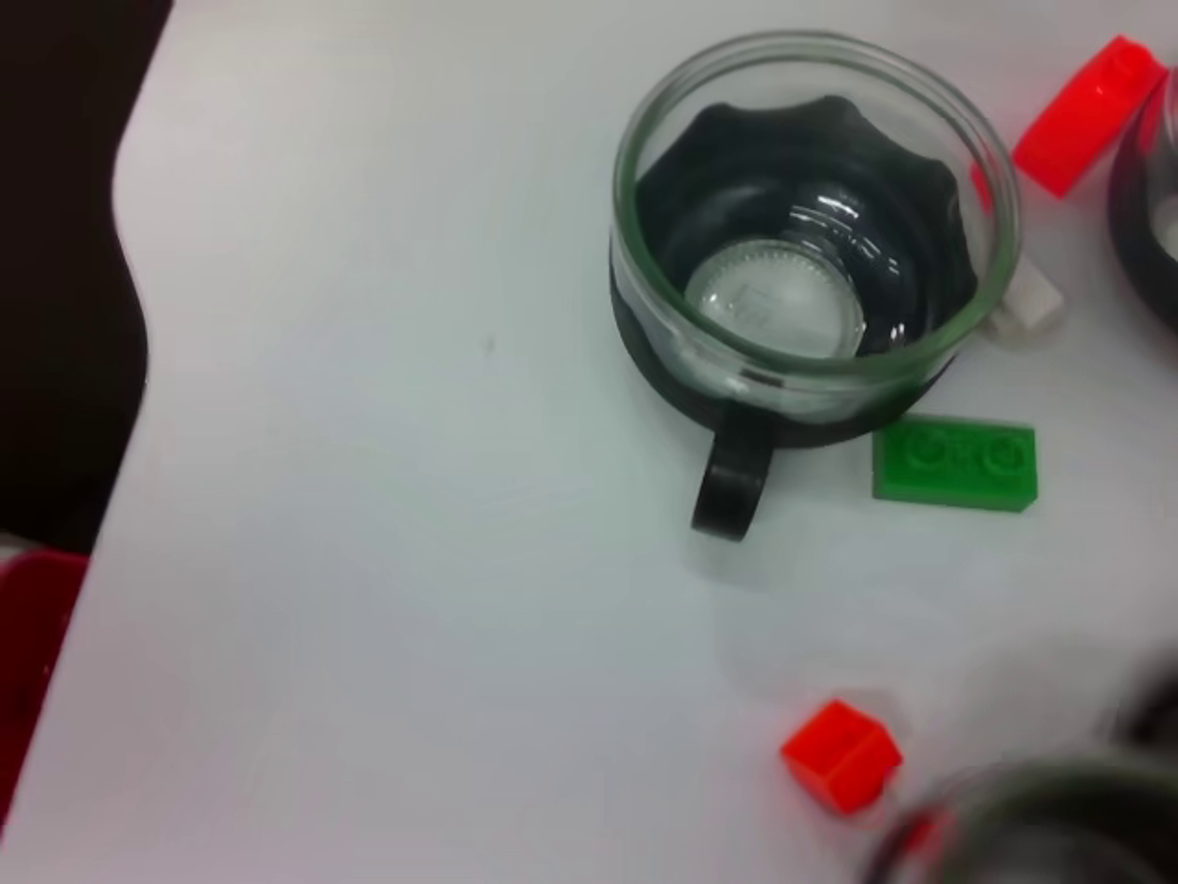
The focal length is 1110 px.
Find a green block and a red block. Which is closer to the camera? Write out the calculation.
Green block: at (956, 463), depth ≈ 24.0 cm
Red block: at (842, 752), depth ≈ 21.5 cm
Comparison: 21.5 < 24.0
Closer: red block
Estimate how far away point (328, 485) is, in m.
0.243
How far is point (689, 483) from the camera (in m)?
0.245
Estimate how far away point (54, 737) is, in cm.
22.3
